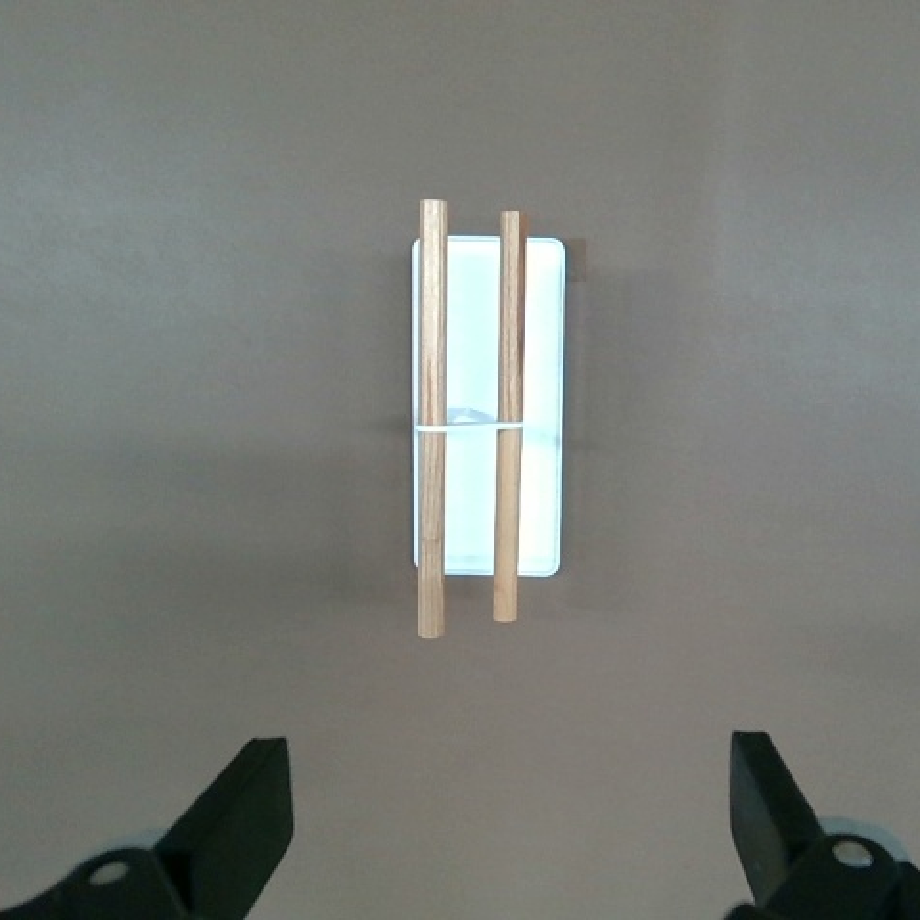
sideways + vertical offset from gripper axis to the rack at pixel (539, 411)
It's 0.6 cm to the left and 7.1 cm up in the gripper's frame.

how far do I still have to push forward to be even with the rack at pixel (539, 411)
About 37.1 cm, forward only.

